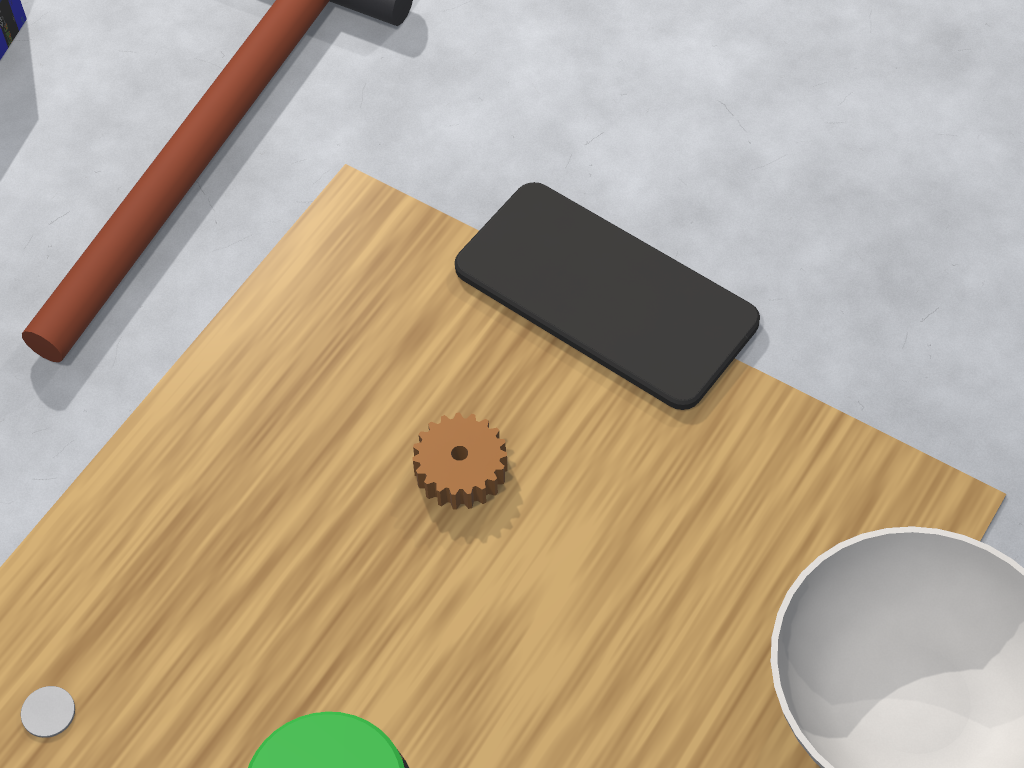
The Euclidean distance from the gear at (x=460, y=461) to the phone at (x=608, y=295) measures 5.1 inches.
The vector from point (x=850, y=724) to the coin at (x=47, y=711) has a length of 14.8 inches.
The estimated depth of the phone at (x=608, y=295) from the camera is 38.9 inches.
